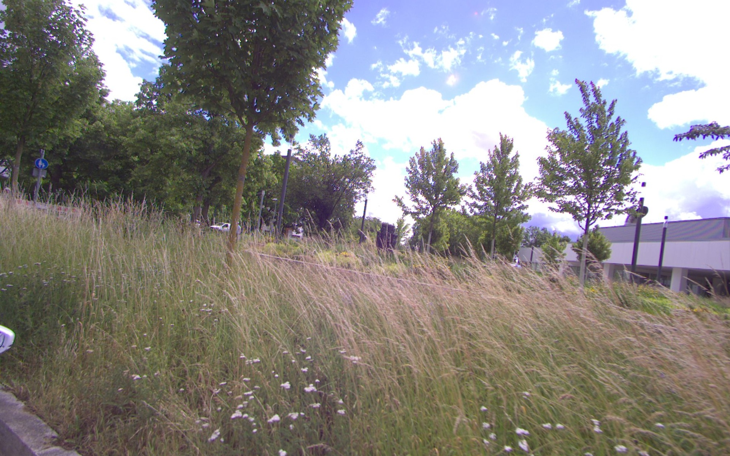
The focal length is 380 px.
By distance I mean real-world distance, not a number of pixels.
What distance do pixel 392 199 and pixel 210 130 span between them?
10.6 meters

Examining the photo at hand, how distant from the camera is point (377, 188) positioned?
127ft

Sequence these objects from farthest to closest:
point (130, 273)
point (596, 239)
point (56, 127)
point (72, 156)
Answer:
1. point (596, 239)
2. point (72, 156)
3. point (56, 127)
4. point (130, 273)

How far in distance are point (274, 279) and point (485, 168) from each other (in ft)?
51.9

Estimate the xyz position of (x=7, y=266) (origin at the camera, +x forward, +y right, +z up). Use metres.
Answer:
(4.02, -3.86, -0.30)

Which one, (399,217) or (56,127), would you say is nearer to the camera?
(56,127)

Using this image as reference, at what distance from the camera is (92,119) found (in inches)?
1100

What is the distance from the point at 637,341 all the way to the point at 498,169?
1478cm

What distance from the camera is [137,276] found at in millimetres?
5204

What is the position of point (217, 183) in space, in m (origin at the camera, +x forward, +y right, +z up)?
(23.05, -9.14, 3.22)

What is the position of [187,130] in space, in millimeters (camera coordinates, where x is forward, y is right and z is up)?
(19406, -9272, 5354)

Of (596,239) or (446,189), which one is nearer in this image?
(446,189)

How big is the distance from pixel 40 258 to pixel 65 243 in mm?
1175

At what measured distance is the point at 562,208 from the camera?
1091cm

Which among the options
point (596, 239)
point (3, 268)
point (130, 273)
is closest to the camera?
point (3, 268)

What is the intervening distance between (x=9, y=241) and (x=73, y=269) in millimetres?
1655

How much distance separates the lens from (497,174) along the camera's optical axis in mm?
17801

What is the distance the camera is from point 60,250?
16.2 ft

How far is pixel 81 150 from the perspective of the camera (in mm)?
26221

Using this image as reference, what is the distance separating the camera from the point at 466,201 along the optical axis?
60.3ft

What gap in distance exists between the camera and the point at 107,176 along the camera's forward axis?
2578 cm

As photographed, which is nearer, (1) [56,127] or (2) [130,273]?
(2) [130,273]

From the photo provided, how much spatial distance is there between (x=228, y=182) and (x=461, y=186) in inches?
506
